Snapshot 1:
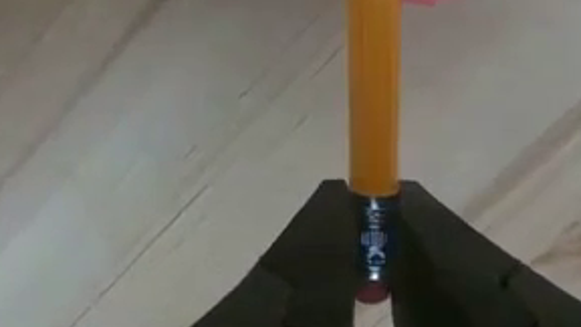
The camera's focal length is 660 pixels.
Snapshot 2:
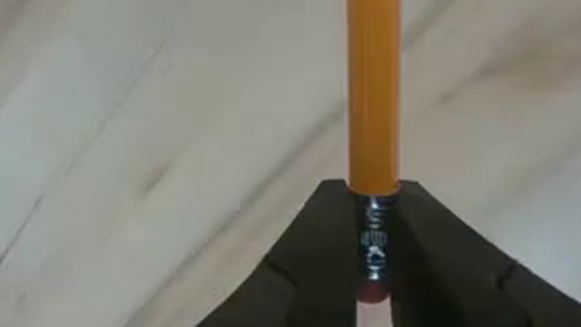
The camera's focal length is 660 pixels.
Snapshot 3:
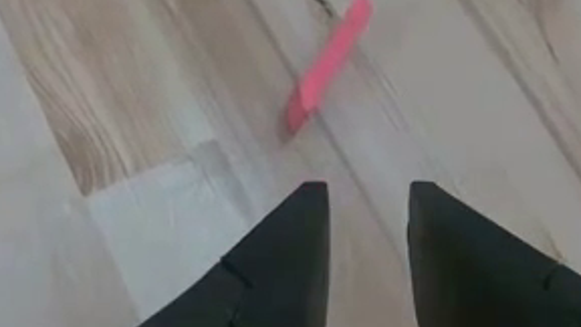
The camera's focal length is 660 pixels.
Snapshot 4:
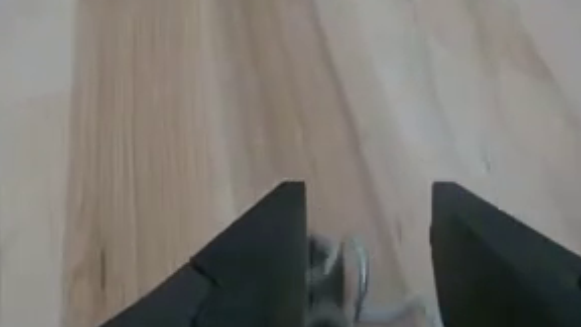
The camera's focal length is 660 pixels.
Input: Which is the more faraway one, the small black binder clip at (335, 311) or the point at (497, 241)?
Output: The small black binder clip at (335, 311).
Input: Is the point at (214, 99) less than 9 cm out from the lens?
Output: Nope.
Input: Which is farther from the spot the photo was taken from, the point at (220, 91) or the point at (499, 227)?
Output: The point at (220, 91).
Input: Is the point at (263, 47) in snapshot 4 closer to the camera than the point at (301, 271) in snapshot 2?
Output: Nope.
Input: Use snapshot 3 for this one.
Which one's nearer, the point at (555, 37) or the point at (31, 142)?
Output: The point at (31, 142).
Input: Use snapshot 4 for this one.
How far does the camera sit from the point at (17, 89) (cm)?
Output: 19.9 cm.
